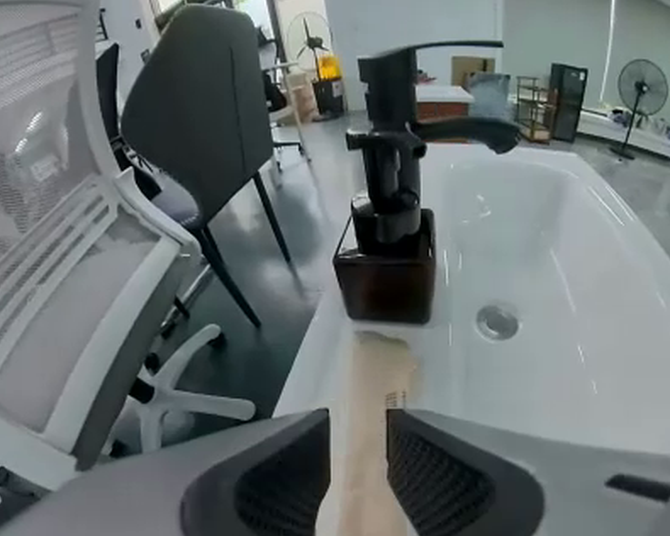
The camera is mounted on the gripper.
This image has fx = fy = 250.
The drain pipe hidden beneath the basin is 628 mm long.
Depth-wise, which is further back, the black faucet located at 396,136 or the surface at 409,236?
The surface at 409,236.
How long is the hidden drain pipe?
The hidden drain pipe is 628 mm long.
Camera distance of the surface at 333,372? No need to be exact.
17 centimetres.
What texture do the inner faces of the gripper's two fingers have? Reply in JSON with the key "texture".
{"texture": "ridged"}
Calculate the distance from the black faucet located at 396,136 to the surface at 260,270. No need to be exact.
97 centimetres.
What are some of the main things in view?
Sink, faucet, dark bottle, chairs, standing fans, gripper
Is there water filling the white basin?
No, it's empty.
